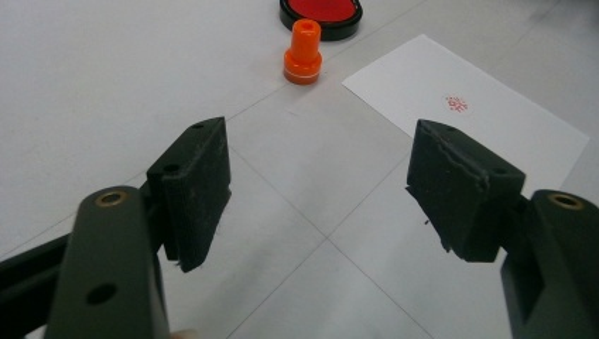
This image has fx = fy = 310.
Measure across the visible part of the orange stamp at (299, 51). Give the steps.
True size ≈ 2.3 cm
Edge pixels: (286, 51), (319, 51)
Size in the image = 319 - 286 = 33 px
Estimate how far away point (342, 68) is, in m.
0.226
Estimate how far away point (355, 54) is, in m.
0.237
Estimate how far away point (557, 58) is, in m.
0.267
